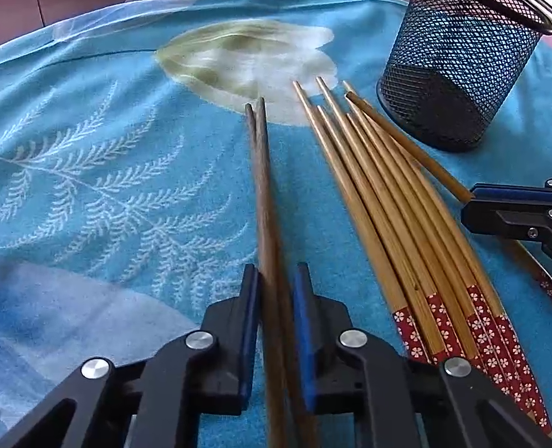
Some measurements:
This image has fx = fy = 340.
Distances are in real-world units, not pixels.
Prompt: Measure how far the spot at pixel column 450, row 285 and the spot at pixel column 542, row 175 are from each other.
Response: 14.2 centimeters

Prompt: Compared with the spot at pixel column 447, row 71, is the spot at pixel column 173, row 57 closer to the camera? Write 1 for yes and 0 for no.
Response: 0

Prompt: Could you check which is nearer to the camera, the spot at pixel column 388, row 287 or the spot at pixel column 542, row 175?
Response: the spot at pixel column 388, row 287

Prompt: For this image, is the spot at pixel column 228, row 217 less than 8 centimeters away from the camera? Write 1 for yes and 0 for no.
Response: 0

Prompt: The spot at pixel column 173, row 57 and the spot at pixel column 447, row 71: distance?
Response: 17.2 centimeters

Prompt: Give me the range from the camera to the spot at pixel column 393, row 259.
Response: 14.1 centimeters

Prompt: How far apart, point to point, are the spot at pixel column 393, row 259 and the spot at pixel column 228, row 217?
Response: 7.4 centimeters

